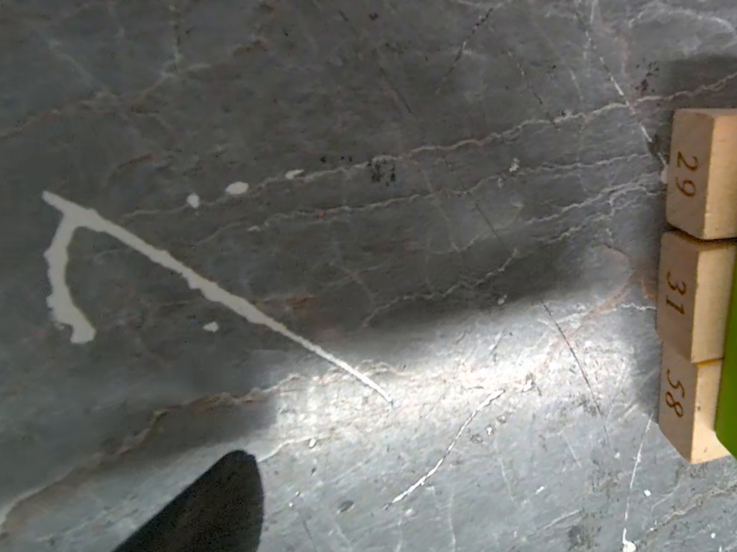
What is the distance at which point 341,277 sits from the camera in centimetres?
11.2

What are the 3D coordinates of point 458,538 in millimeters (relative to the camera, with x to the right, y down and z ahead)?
(23, 57, 136)

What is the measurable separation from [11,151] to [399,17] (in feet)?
0.214

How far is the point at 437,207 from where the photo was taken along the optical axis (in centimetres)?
10.8

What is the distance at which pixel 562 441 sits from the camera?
130 millimetres

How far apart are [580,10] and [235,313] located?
8.7 centimetres

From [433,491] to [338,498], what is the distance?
0.021m

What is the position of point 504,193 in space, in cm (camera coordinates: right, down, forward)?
(2.8, -1.6, 10.8)

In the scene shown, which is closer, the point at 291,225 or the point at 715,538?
the point at 291,225

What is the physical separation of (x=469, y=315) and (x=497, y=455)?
34 mm

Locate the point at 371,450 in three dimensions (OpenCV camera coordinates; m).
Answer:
(0.002, 0.034, 0.126)

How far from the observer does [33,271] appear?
0.357 feet

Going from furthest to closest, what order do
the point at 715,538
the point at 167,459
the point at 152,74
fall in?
1. the point at 715,538
2. the point at 167,459
3. the point at 152,74

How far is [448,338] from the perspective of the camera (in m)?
0.118

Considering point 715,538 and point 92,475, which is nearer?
point 92,475

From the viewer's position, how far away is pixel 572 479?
0.134 meters

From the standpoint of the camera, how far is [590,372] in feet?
0.406

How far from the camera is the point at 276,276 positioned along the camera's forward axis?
111mm

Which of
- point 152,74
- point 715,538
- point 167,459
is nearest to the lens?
point 152,74

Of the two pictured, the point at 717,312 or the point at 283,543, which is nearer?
the point at 717,312

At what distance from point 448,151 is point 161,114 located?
50 millimetres

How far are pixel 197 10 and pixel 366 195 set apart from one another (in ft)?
0.133

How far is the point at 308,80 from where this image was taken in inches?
3.90
